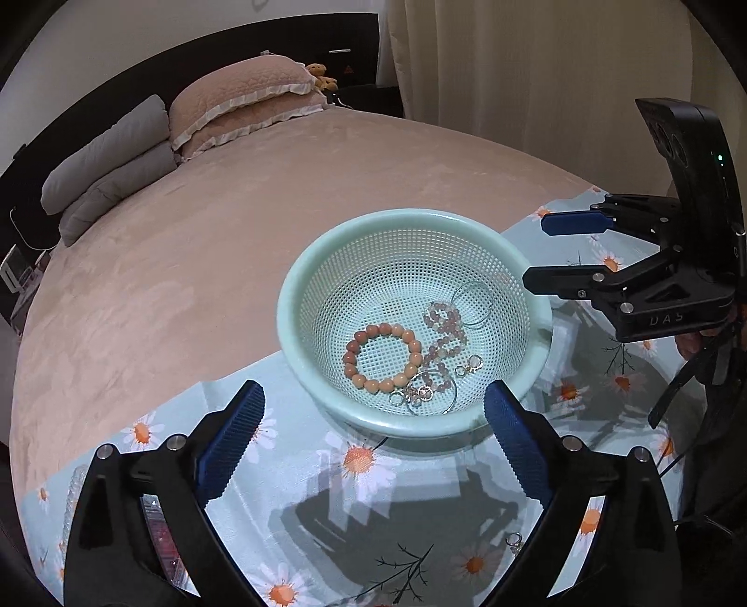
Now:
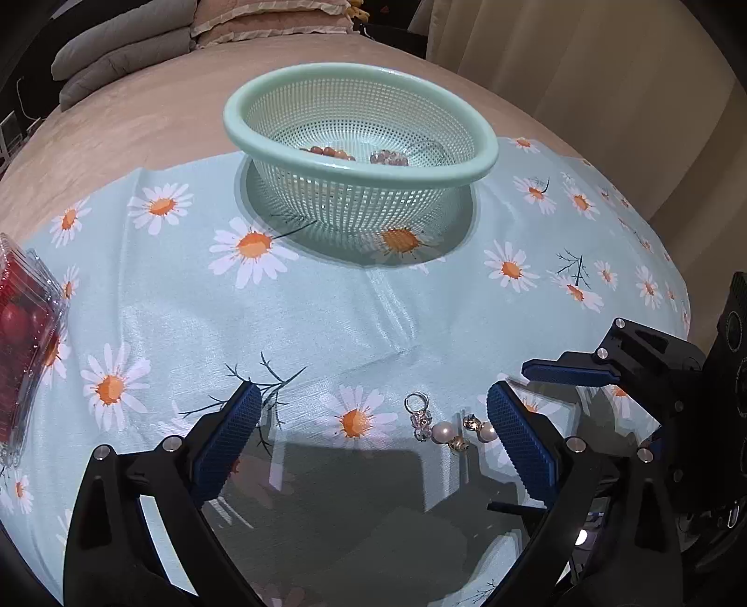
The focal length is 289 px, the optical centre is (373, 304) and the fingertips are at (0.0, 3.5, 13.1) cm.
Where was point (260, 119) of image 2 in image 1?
[311, 319]
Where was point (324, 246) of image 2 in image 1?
[418, 443]
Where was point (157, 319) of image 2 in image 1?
[302, 540]
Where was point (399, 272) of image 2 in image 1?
[485, 445]
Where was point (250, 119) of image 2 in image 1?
[304, 332]
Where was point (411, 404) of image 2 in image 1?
[510, 540]
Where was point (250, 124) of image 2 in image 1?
[307, 343]
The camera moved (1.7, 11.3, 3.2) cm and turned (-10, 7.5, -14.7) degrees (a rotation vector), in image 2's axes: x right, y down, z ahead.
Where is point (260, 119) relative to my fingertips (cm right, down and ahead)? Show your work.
Match in image 1: (311, 319)
Lens distortion: too large to triangulate
Estimated depth ≈ 19.4 cm
Right of the camera ≈ -9.6 cm
Down from the camera ≈ -15.7 cm
From the fingertips = (right, down, depth) - fingertips = (-9.6, -15.7, 19.4) - (0.0, 3.5, 13.1) = (-9.6, -19.2, 6.3) cm
Between the fingers? no
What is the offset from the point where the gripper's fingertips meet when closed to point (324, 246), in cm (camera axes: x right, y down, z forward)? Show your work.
Match in image 1: (418, 443)
Lens distortion: too large to triangulate
Estimated depth ≈ 19.1 cm
Right of the camera = (x - centre x) × depth / focal length = (324 - 373) × 19.1 / 289 = -3.2 cm
Down from the camera = (y - centre y) × depth / focal length = (246 - 304) × 19.1 / 289 = -3.8 cm
From the fingertips = (right, down, depth) - fingertips = (-3.2, -3.8, 19.1) - (0.0, 3.5, 13.1) = (-3.2, -7.3, 6.0) cm
Between the fingers? no
